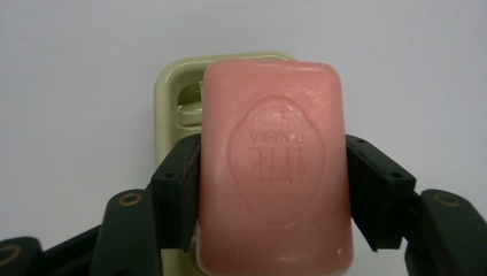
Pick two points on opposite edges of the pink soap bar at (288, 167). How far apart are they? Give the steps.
Physical size ≈ 4.9 cm
Endpoints: (201, 167), (346, 167)
Size in pixels = 346 - 201 = 145 px
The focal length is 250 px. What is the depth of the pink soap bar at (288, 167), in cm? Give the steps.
Distance from the camera = focal length * physical size / size in pixels = 250 * 4.9 / 145 = 8.4 cm
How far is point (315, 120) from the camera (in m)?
0.08
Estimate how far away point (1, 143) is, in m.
0.15
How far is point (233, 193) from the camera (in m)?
0.08
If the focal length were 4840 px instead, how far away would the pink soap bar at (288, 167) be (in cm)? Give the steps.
Distance from the camera = focal length * physical size / size in pixels = 4840 * 4.9 / 145 = 163.6 cm
